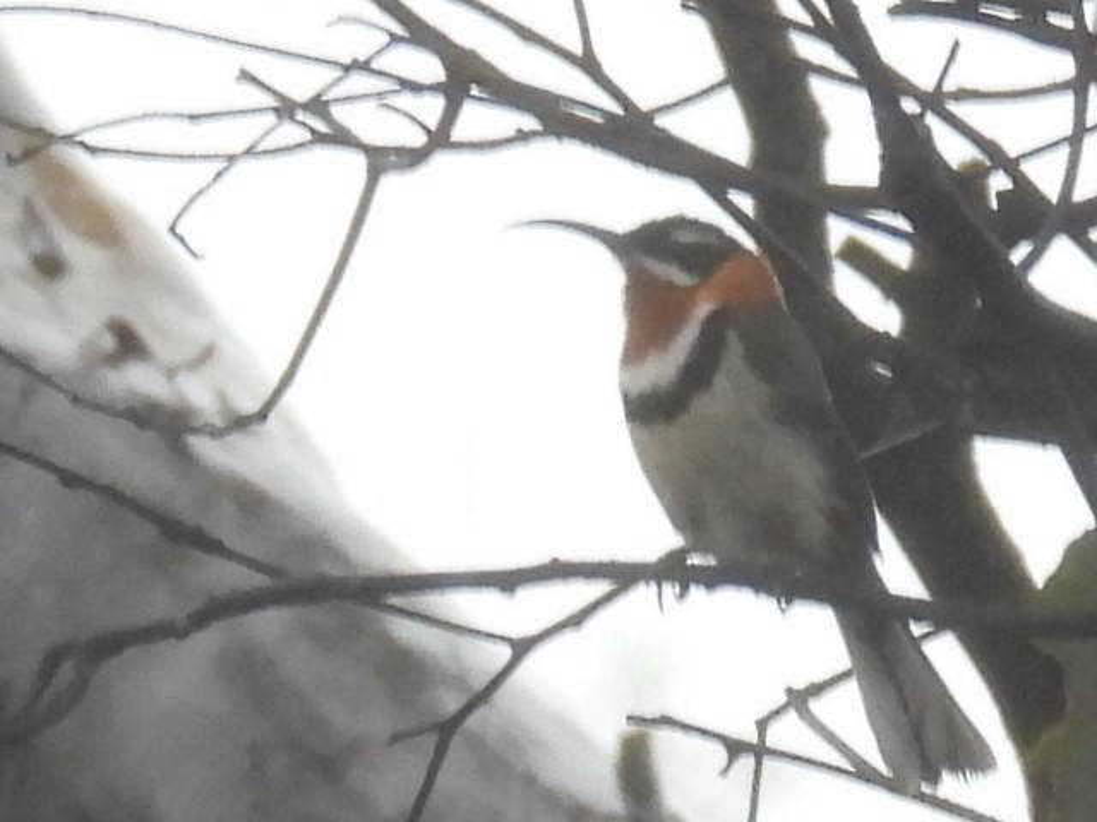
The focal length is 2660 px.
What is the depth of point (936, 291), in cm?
43.8
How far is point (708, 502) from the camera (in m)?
0.529
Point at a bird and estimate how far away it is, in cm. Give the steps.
Location: (767, 463)
Edges: (633, 232), (947, 771)
Apparent size = √((947 − 633)² + (771 − 232)²) = 624 px
Physical size ≈ 12.4 cm
Depth = focal length × physical size / apparent size = 2660 × 12.4 / 624 = 52.9 cm
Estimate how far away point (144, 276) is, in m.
0.507
